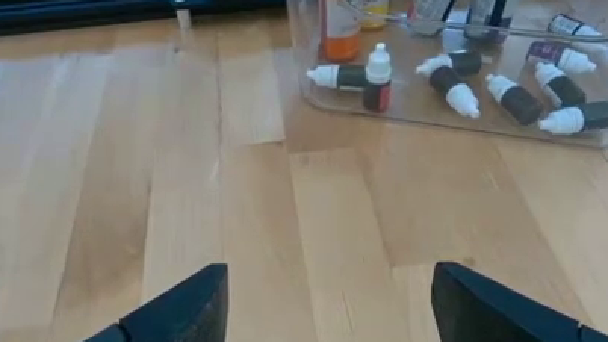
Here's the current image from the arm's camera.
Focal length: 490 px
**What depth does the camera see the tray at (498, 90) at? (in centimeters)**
32.5cm.

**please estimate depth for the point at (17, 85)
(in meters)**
0.408m.

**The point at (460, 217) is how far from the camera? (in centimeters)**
29.9cm.

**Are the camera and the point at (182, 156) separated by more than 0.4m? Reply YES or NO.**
NO.

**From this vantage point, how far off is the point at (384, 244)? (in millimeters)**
286mm.

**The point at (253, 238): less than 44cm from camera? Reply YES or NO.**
YES.

